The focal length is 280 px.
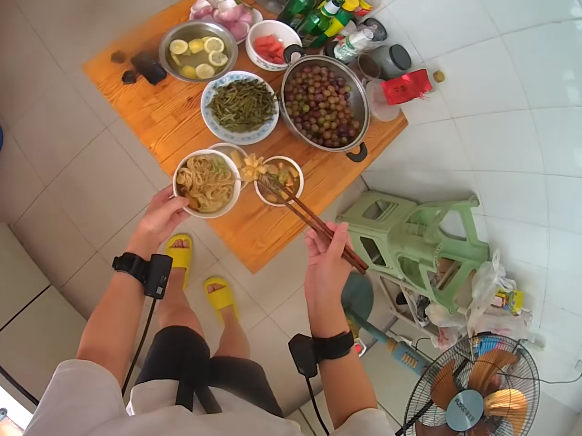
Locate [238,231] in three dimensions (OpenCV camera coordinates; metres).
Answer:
(-0.139, 0.036, 0.739)

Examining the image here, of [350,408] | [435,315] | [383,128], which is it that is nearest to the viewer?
[350,408]

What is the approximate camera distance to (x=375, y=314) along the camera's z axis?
63.63 inches

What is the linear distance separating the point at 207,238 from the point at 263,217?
0.57 meters

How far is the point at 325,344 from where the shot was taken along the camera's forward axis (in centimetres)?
38.8

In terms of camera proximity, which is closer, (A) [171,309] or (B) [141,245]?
(B) [141,245]

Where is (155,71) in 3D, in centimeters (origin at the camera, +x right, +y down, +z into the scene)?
(-32.6, -38.3, 57.9)

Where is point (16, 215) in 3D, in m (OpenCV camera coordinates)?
(-1.193, -0.023, 0.780)

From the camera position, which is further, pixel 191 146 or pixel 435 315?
pixel 435 315

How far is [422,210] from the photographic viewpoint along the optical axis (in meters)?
1.11

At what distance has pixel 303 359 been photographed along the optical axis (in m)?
0.38

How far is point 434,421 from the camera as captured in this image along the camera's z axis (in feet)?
2.20

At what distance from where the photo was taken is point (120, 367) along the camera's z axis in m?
0.29

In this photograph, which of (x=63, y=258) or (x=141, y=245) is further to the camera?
(x=63, y=258)

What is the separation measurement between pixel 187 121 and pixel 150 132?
0.322ft

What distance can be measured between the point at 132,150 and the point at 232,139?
638mm

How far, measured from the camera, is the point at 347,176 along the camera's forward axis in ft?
2.69

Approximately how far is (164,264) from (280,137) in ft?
1.51

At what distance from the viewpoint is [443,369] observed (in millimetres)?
752

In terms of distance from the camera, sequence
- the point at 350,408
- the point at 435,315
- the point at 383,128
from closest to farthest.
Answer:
the point at 350,408, the point at 383,128, the point at 435,315

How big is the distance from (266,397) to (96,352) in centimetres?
47.7

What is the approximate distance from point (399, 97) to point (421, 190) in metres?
0.50

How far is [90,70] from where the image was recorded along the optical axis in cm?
52.3
